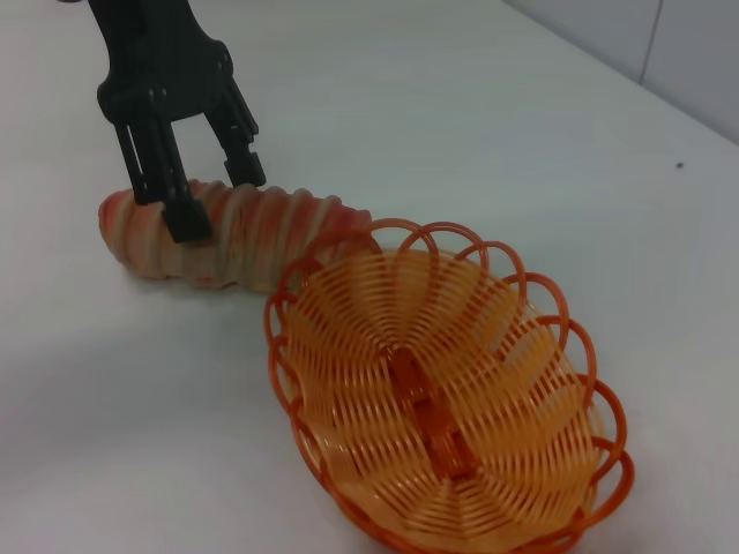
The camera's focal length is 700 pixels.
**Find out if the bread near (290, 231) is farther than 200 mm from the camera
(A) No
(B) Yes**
B

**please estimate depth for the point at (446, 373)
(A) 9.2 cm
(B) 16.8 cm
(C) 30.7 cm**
C

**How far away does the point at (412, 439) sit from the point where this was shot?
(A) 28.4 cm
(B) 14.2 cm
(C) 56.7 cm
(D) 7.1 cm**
A

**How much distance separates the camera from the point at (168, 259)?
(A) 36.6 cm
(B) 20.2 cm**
A

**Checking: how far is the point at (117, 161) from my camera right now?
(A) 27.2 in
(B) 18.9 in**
B

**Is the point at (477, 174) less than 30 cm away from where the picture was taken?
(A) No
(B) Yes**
A

